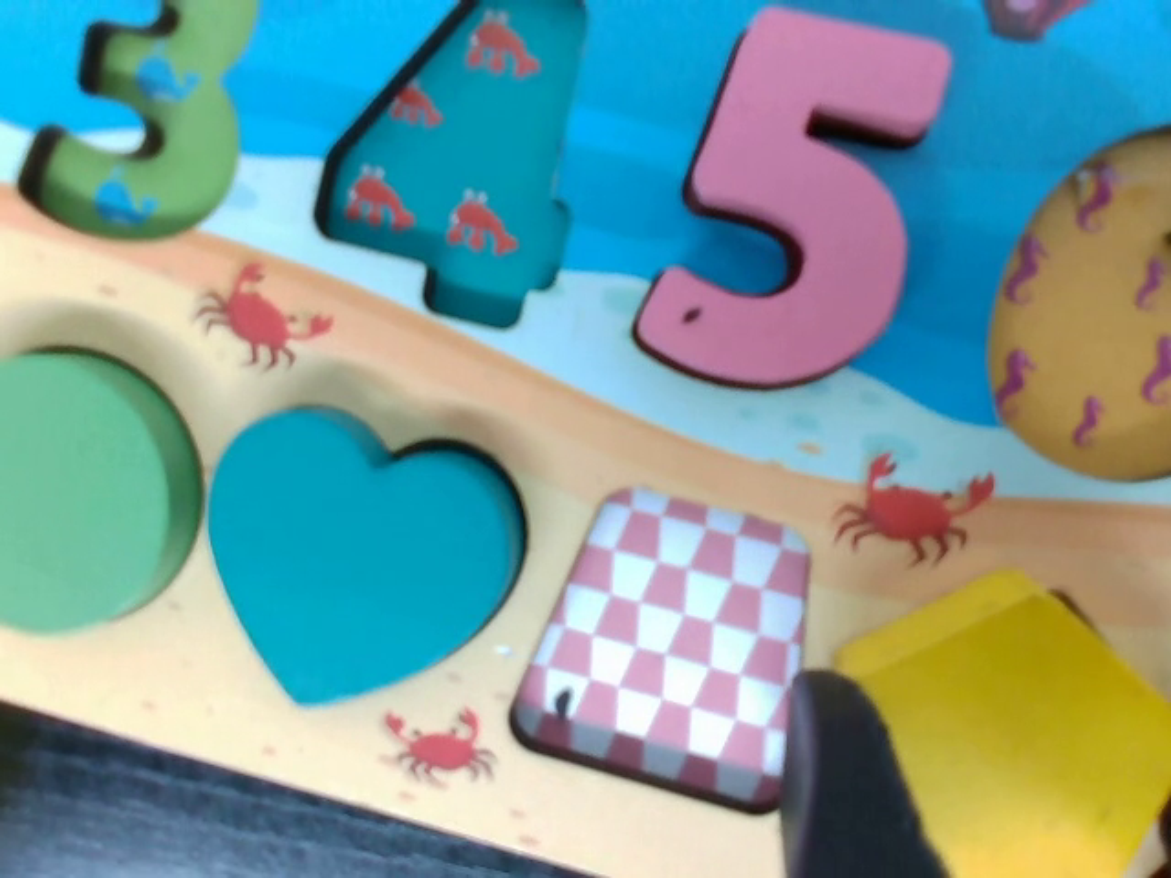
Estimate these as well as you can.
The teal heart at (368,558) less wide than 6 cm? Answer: Yes
